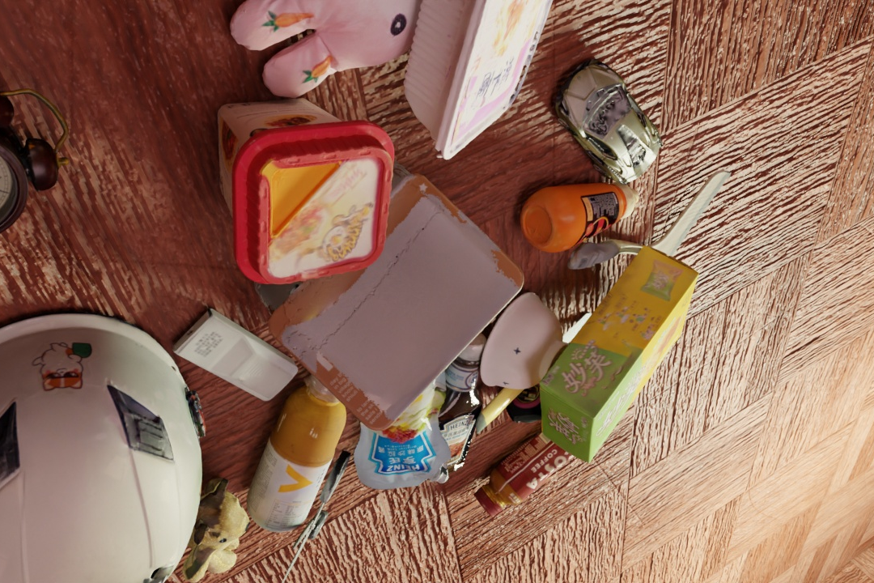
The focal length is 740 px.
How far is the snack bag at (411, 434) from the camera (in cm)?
81.5
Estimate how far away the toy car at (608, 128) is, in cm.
73.7
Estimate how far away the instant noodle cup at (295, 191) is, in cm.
54.5
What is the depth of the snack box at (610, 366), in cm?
84.1
